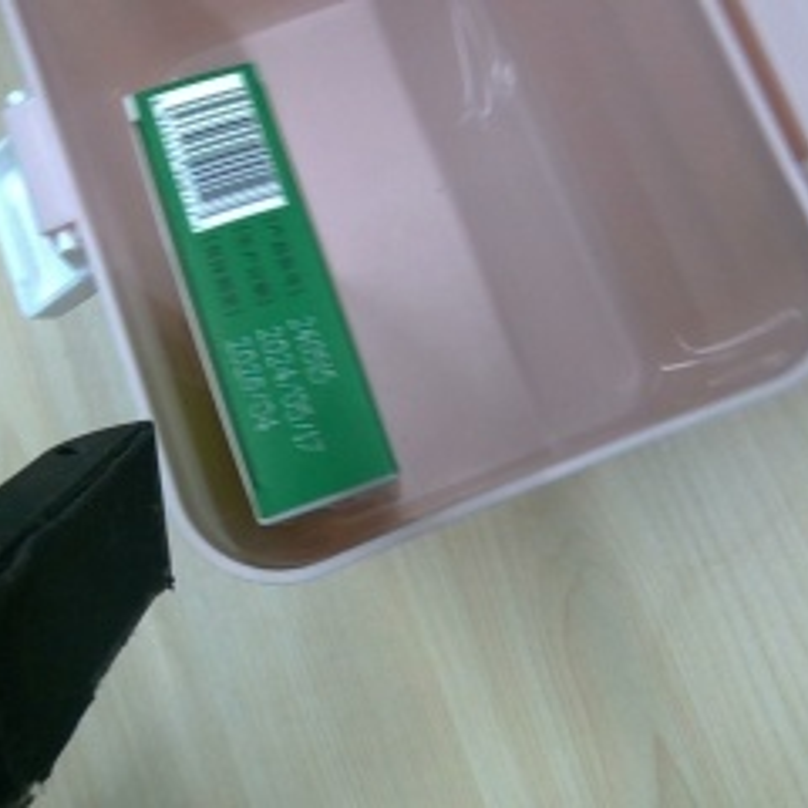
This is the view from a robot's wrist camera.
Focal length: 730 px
The green carton located at <264, 294> has a width of 2.8 cm.
The actual length of the green carton located at <264, 294> is close to 9.1 cm.
The distance between the lens and the green carton located at <264, 294> is 14.4 cm.
